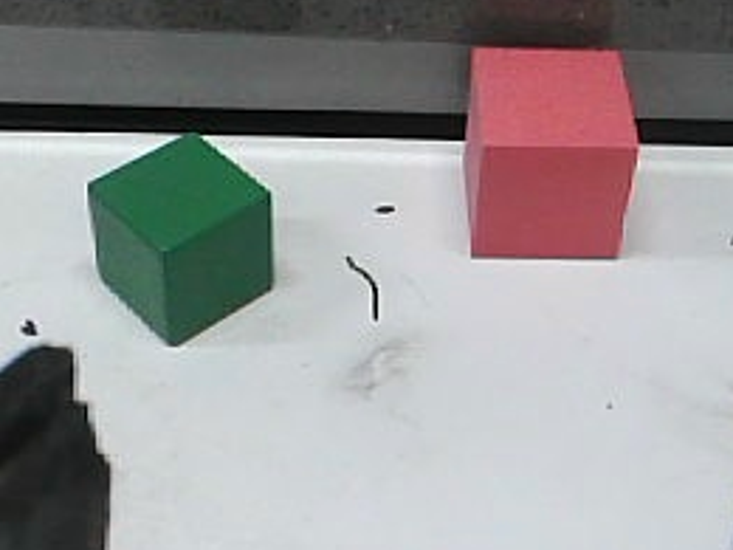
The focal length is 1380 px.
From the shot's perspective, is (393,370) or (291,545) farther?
(393,370)

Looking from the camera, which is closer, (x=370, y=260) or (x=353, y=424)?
(x=353, y=424)

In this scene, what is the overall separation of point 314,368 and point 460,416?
2.21 inches

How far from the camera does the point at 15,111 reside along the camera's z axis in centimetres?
59.9

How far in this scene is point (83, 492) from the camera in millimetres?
107

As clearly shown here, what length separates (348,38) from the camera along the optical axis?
559 millimetres

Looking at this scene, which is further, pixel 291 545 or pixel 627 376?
pixel 627 376

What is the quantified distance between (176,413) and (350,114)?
0.549ft

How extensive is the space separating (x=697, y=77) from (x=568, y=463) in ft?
0.618

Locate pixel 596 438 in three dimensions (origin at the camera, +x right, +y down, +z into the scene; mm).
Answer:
(80, 57, 486)

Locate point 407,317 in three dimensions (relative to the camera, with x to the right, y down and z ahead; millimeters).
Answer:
(15, 16, 524)

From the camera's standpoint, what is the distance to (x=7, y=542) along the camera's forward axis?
0.308 feet

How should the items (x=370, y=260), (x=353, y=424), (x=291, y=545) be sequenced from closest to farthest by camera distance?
(x=291, y=545), (x=353, y=424), (x=370, y=260)

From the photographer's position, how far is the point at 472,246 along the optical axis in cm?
54.4

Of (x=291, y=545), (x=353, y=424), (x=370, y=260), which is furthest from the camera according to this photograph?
(x=370, y=260)

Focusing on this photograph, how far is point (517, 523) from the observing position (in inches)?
18.18

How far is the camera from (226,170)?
1.659ft

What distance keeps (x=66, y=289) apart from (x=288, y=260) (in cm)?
8.4

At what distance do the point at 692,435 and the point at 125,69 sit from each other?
27.3 cm

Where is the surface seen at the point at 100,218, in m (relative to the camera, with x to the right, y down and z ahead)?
(-0.095, -0.021, 0.503)

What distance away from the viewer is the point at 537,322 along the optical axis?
1.714ft

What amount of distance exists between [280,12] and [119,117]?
0.308 feet

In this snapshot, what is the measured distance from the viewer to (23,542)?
9.6 cm
